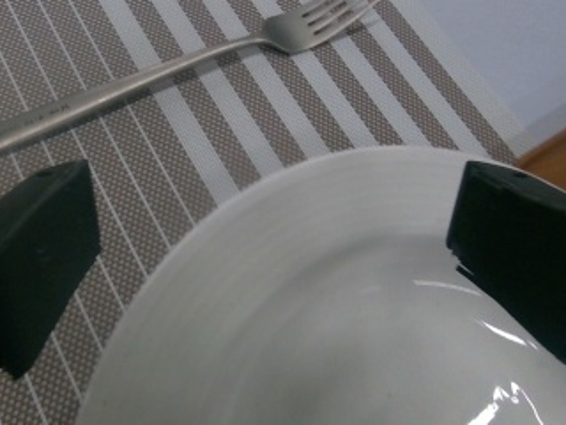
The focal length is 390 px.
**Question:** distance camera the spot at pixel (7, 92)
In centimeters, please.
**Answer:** 14.6

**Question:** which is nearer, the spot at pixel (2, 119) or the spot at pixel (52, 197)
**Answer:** spot at pixel (52, 197)

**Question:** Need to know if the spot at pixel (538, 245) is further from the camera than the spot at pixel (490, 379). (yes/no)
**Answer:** no

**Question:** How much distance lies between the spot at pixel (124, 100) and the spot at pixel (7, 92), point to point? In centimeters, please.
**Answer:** 4.6

